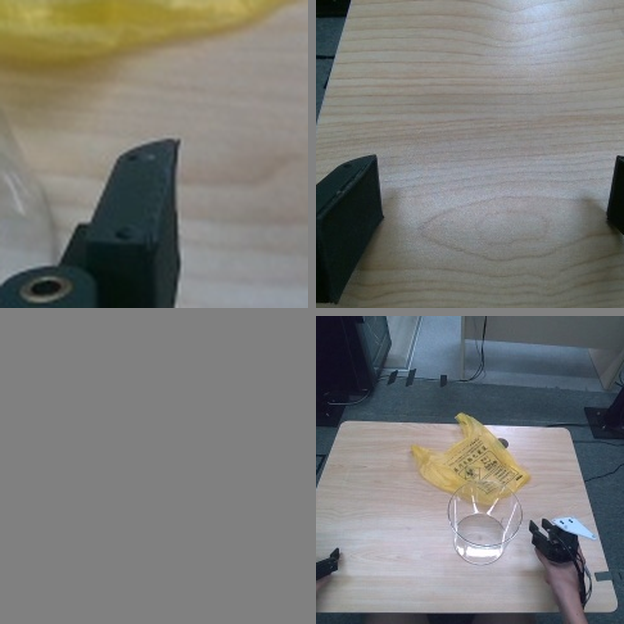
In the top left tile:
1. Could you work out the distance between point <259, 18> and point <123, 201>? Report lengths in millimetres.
174 mm.
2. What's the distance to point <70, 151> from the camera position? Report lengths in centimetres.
22 cm.
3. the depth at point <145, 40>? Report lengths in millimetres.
242 mm.
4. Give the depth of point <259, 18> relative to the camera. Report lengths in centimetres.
24 cm.
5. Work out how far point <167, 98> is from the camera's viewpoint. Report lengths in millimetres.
224 mm.
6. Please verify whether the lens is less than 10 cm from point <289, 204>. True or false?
False.
